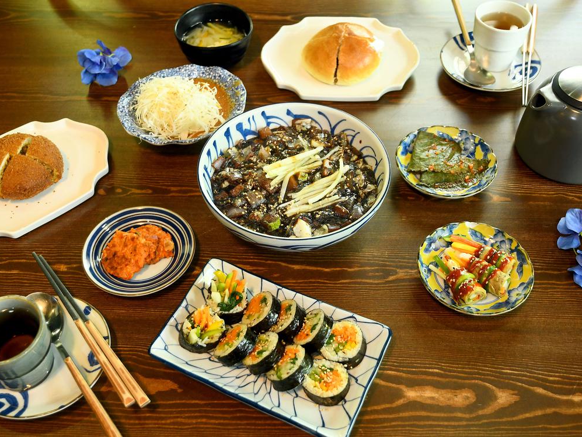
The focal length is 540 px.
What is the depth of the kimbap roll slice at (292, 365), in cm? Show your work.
Endpoints: (304, 348), (275, 390)
Actual span ≈ 4.9 cm
Apparent span = √((304 - 275)² + (390 - 348)²) = 51 px
Distance from the camera = focal length × actual span / apparent span = 540 × 4.9 / 51 = 51.9 cm
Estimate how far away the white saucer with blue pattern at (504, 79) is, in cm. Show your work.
Endpoints: (439, 53), (538, 75)
Actual span ≈ 15.7 cm
Apparent span = √((538 - 439)² + (75 - 53)²) = 101 px
Distance from the camera = focal length × actual span / apparent span = 540 × 15.7 / 101 = 83.9 cm
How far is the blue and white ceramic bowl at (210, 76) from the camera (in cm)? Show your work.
Endpoints: (118, 118), (246, 93)
Actual span ≈ 19.4 cm
Apparent span = √((246 - 118)² + (118 - 93)²) = 130 px
Distance from the camera = focal length × actual span / apparent span = 540 × 19.4 / 130 = 80.6 cm
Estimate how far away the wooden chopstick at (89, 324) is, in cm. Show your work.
Endpoints: (34, 252), (146, 406)
Actual span ≈ 19.0 cm
Apparent span = √((146 - 34)² + (406 - 252)²) = 190 px
Distance from the camera = focal length × actual span / apparent span = 540 × 19.0 / 190 = 54.0 cm
